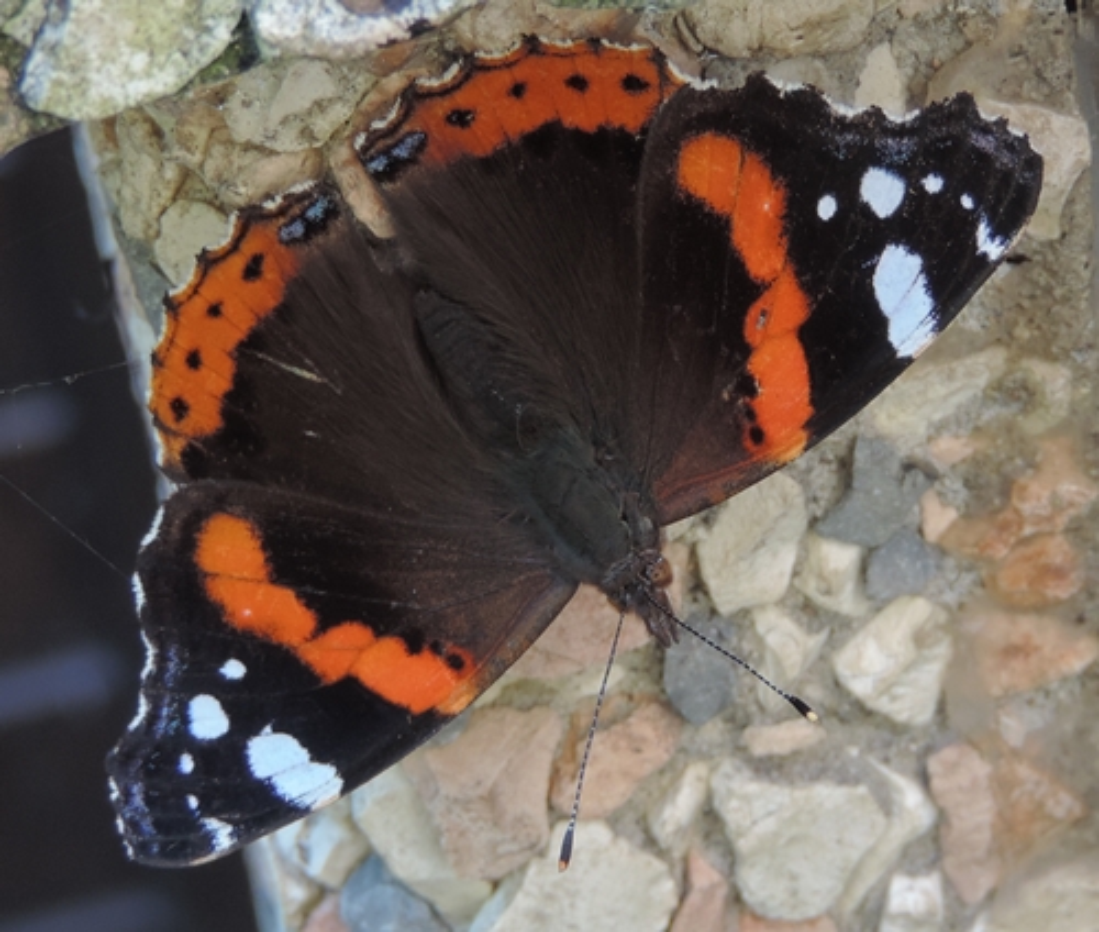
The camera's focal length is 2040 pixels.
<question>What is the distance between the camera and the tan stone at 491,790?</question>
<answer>4 in</answer>
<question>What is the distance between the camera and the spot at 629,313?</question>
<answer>4 in</answer>
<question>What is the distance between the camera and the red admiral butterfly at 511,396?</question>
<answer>4 in</answer>
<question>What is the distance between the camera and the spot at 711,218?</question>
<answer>4 in</answer>
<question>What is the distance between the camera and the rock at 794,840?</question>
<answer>4 in</answer>
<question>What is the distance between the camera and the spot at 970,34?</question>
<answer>4 in</answer>
